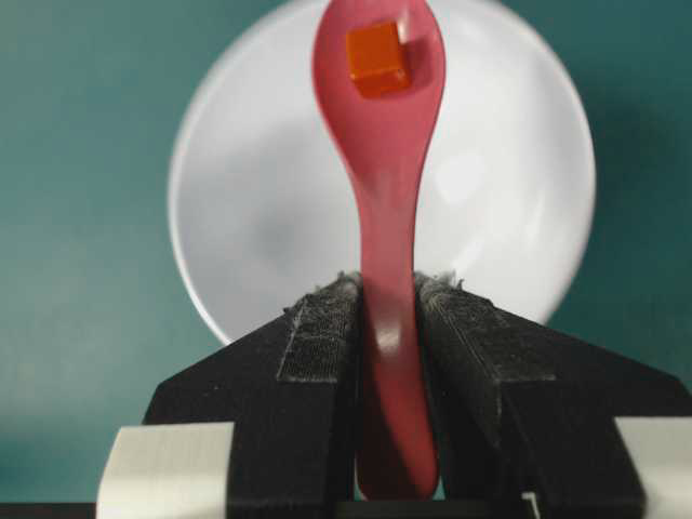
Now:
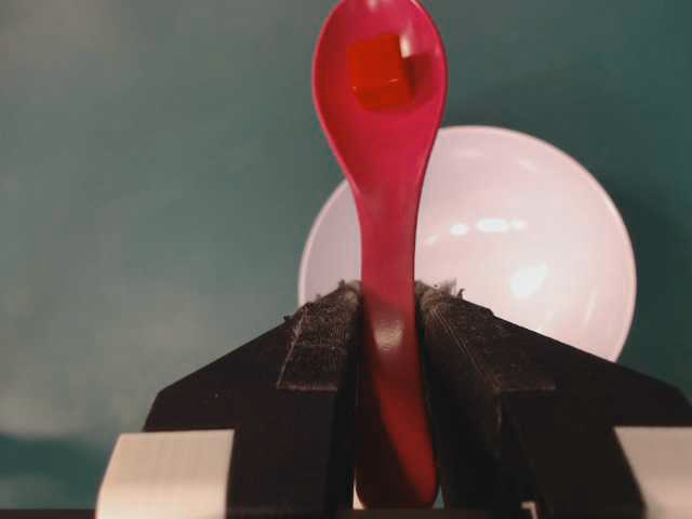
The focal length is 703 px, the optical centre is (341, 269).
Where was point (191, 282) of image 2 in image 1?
[63, 221]
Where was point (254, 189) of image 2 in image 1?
[135, 105]
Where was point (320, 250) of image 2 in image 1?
[198, 159]
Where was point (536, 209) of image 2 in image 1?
[469, 95]
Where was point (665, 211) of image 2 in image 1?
[628, 95]
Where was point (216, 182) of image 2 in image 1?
[90, 99]
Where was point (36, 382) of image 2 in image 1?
out of view
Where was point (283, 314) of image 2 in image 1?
[173, 252]
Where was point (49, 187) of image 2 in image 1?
out of view
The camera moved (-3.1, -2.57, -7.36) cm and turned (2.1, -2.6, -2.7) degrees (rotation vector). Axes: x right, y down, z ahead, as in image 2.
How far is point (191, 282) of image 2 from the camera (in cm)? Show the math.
Match in image 1: (63, 221)
Lens distortion: small
With the camera's turn undone = (63, 221) rotated by (-2.1, 2.6, 2.7) degrees = (102, 235)
Shift in x = 102 − 191 = -89 px
Pixels from centre = 102 − 341 = -239 px
Depth = (focal length × move right − pixels from centre × move ahead) ÷ shift = (703 × (-3.1) − (-239) × (-7.36)) ÷ (-89) = (-2179.3 − 1759.04) ÷ (-89) = -3938.34 ÷ (-89) = 44.3 cm
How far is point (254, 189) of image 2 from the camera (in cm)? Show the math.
Match in image 1: (135, 105)
Lens distortion: small
With the camera's turn undone = (135, 105) rotated by (-2.1, 2.6, 2.7) degrees = (178, 125)
Shift in x = 178 − 254 = -76 px
Pixels from centre = 178 − 341 = -163 px
Depth = (focal length × move right − pixels from centre × move ahead) ÷ shift = (703 × (-3.1) − (-163) × (-7.36)) ÷ (-76) = (-2179.3 − 1199.68) ÷ (-76) = -3378.98 ÷ (-76) = 44.5 cm
